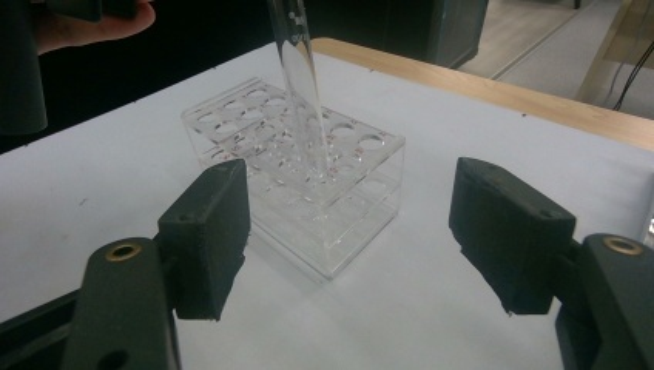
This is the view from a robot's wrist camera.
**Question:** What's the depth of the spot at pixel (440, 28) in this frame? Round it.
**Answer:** 57 in

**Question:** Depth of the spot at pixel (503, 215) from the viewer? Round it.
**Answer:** 3 in

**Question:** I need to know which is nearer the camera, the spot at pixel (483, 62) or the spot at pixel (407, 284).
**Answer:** the spot at pixel (407, 284)

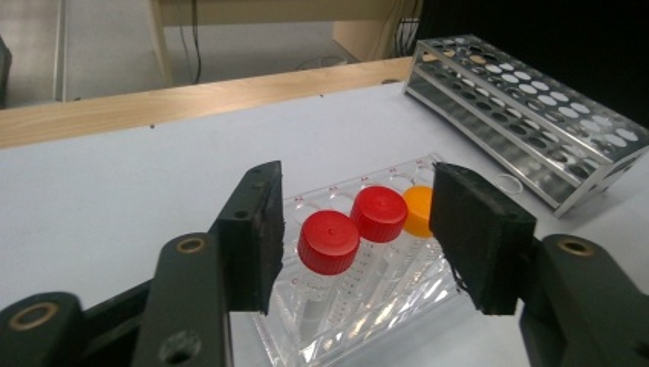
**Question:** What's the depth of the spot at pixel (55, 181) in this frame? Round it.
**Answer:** 11 in

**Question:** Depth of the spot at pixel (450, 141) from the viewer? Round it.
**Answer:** 15 in

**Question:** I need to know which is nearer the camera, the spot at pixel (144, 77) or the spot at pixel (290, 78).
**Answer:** the spot at pixel (290, 78)

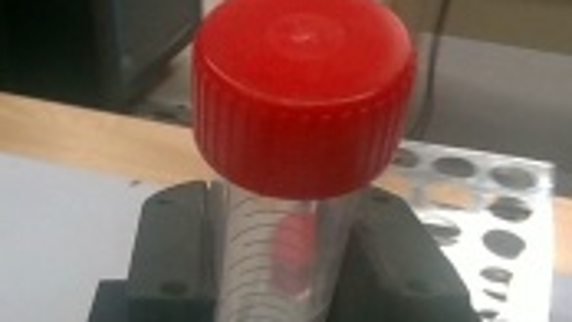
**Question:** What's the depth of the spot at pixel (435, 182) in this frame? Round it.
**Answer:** 12 in

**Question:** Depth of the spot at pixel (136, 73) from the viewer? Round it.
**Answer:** 72 in

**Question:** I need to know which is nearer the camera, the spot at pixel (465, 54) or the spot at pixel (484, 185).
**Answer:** the spot at pixel (484, 185)

